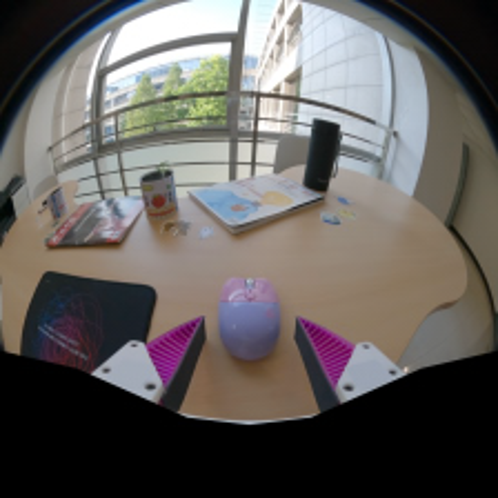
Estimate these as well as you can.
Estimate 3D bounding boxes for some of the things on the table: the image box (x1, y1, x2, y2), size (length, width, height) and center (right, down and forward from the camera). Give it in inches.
purple computer mouse: [218, 278, 280, 360]; [3.2, 2.3, 1.8]; [0.0, 2.8, 7.4] in

